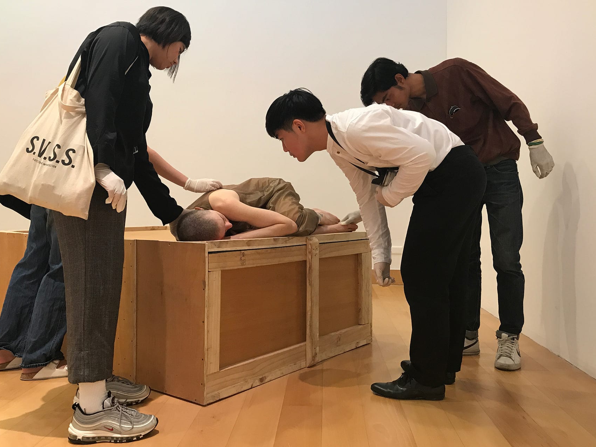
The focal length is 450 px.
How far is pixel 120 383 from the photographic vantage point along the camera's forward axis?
4.67 feet

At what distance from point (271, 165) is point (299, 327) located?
2.32 m

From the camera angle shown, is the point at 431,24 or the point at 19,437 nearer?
the point at 19,437

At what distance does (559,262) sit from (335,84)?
252 cm

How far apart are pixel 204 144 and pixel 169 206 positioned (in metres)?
2.42

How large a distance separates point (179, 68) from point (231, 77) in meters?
0.46

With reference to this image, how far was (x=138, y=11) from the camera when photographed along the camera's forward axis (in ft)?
13.1

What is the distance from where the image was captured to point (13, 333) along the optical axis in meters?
1.72

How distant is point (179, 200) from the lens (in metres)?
3.93

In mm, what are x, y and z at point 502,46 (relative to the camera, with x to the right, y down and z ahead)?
(1174, -1015, 2596)

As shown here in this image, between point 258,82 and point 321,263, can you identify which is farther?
point 258,82

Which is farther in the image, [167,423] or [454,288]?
[454,288]

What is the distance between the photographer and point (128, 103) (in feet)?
4.14

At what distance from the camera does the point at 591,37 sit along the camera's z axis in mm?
1657

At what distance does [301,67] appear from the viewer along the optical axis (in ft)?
12.8

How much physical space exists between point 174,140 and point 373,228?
9.32ft

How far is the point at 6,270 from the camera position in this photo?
1.99 m

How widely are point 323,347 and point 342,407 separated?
0.51 metres

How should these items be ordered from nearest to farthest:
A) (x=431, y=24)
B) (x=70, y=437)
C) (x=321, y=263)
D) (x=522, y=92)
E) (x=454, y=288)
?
(x=70, y=437) → (x=454, y=288) → (x=321, y=263) → (x=522, y=92) → (x=431, y=24)

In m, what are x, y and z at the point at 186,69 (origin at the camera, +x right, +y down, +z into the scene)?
(-0.97, -1.35, 3.95)

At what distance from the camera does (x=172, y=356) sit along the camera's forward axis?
4.81 ft

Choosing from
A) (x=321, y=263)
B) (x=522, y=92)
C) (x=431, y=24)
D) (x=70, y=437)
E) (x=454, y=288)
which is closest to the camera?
(x=70, y=437)

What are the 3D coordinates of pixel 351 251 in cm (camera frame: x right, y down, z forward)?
(24, 13, 209)
